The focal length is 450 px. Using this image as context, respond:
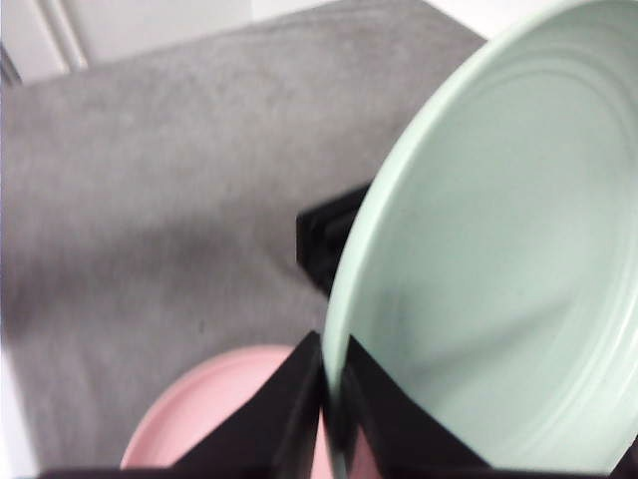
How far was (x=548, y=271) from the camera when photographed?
17.2 cm

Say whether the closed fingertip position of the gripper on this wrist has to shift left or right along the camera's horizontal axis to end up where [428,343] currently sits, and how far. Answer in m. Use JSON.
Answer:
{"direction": "right", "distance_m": 0.033}

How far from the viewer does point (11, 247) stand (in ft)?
1.54

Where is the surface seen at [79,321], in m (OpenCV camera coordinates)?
(-0.231, 0.078, 0.422)

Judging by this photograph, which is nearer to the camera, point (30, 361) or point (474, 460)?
point (474, 460)

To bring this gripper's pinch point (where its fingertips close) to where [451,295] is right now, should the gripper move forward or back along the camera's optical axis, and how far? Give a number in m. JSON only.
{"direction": "forward", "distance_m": 0.026}

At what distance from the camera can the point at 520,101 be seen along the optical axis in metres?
0.13

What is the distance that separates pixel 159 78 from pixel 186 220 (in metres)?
0.28

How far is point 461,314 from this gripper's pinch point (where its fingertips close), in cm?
5.5

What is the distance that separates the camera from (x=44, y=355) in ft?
1.31

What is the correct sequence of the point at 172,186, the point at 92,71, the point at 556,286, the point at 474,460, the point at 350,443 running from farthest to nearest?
the point at 92,71, the point at 172,186, the point at 556,286, the point at 350,443, the point at 474,460

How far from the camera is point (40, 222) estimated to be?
49.1cm

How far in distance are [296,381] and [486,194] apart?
0.286 ft

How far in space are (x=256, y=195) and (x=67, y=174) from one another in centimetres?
22.7

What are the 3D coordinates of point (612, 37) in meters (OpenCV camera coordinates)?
(0.088, -0.062, 0.138)

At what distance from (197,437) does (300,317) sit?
136 mm

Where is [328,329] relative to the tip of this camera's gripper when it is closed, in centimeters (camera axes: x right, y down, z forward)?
(-0.1, -0.9, -2.2)

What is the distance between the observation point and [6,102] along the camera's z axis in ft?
2.02

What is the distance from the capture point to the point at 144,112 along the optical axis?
615 millimetres

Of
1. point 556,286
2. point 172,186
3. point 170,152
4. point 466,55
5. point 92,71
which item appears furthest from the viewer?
point 466,55

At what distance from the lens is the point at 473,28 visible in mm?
770

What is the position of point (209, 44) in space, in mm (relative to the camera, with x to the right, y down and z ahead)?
(-189, -312, 728)

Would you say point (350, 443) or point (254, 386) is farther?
point (254, 386)

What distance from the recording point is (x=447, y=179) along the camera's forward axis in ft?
0.43

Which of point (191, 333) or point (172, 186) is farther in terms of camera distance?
point (172, 186)

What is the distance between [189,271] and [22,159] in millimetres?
280

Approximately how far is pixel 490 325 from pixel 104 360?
1.172 feet
